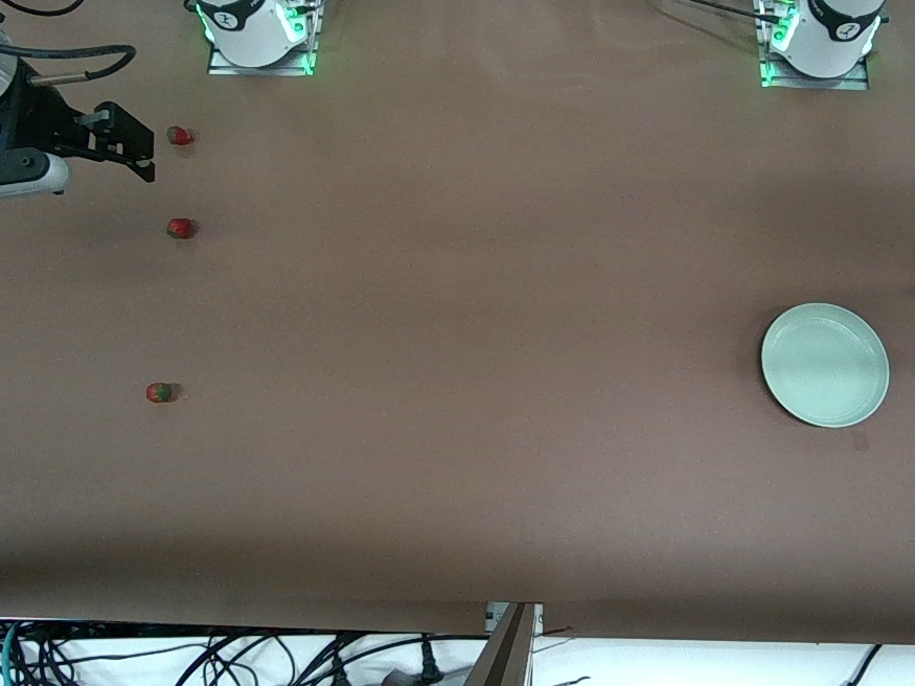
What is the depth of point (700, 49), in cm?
126.9
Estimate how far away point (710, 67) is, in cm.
125.7
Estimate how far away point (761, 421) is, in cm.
105.1
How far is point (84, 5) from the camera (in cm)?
131.2
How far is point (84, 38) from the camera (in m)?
1.290
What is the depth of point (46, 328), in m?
1.101
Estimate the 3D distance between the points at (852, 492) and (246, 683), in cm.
91.2
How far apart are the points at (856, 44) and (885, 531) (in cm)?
81.4
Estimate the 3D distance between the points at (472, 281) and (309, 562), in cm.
48.8
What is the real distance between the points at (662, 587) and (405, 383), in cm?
48.7
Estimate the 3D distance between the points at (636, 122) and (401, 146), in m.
0.422
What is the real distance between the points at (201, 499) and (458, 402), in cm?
40.5
